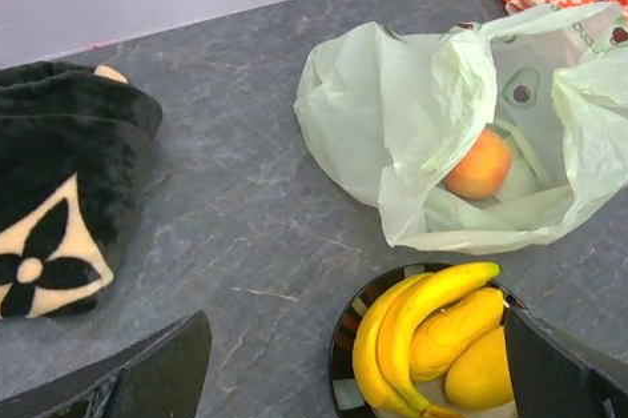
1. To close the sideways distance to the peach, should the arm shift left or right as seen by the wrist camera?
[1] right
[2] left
[1] right
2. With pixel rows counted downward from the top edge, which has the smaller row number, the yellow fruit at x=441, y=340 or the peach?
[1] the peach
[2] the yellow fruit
[1] the peach
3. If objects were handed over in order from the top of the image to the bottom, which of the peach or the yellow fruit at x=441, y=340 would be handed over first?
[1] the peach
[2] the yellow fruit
[1] the peach
